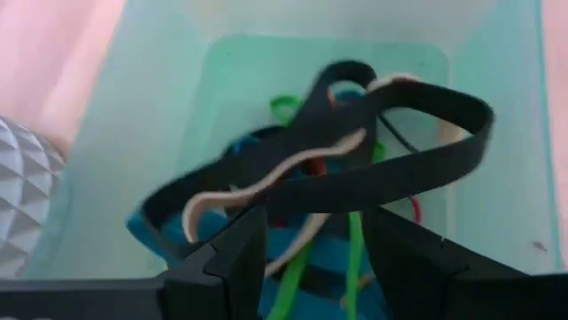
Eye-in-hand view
### distance camera the spot at pixel [216, 152]
Report lengths in centimetres.
It's 18.2 cm away.

### Estimate how far from the lens the spot at pixel [256, 200] is. Report lengths in centimetres.
Approximately 12.5 cm.

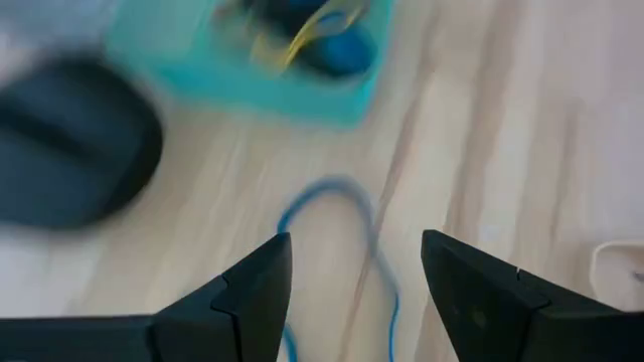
### distance camera the spot at pixel [3, 223]
Report lengths in centimetres.
It's 22.2 cm away.

### Estimate how far from the lens the bin located at [252, 64] is. Report lengths in centimetres.
Approximately 27.1 cm.

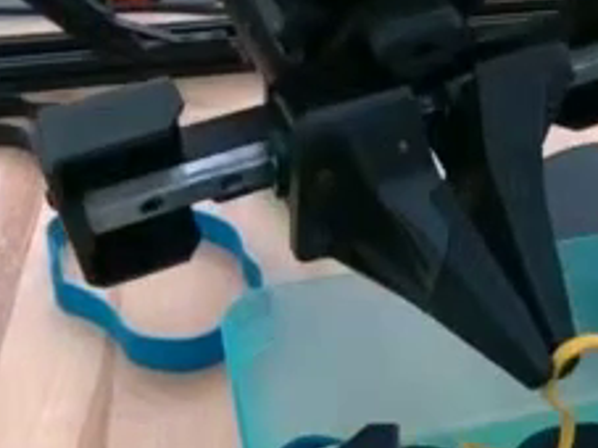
### distance camera the spot at pixel [475, 188]
Report lengths in centimetres.
It's 21.3 cm away.

### Estimate how far from the lens the spot at pixel [346, 285] is. Report lengths in centimetres.
Approximately 28.1 cm.

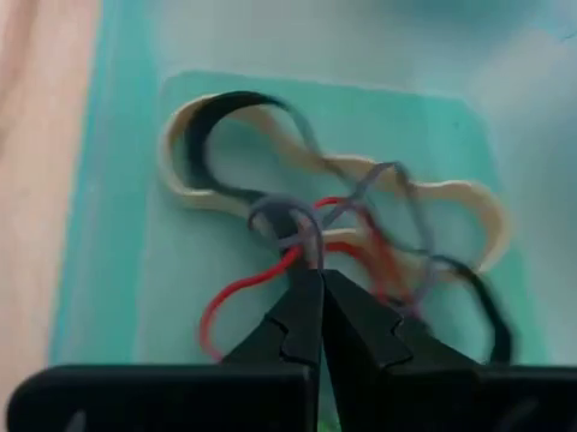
### distance camera the spot at pixel [1, 283]
Report lengths in centimetres.
It's 12.9 cm away.

### Estimate how far from the lens the spot at pixel [40, 238] is. Report lengths in centimetres.
Approximately 13.7 cm.

